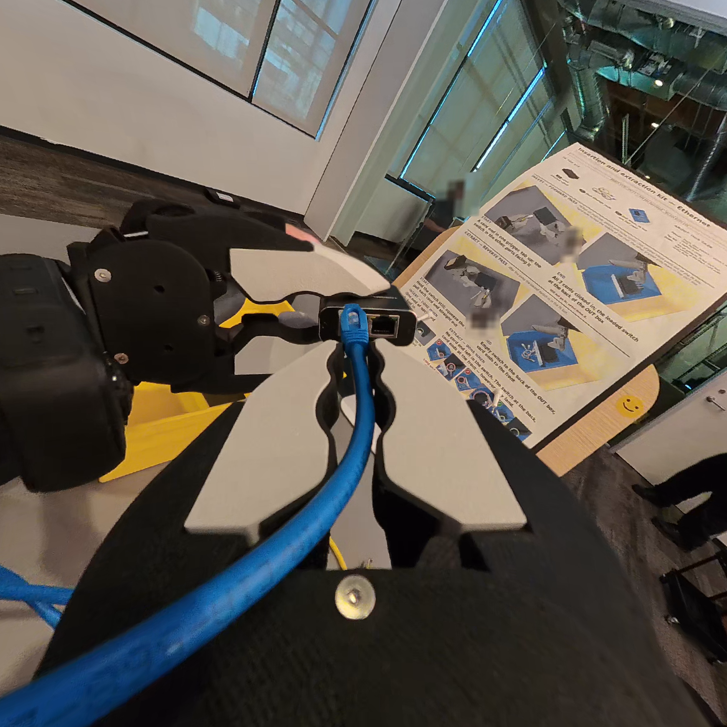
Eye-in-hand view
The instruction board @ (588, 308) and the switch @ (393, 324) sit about 1 ft from each other.
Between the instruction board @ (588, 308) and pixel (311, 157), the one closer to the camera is the instruction board @ (588, 308).
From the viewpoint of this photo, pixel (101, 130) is 7 ft away.
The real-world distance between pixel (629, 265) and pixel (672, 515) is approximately 13 ft.
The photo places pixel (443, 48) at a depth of 9 ft.
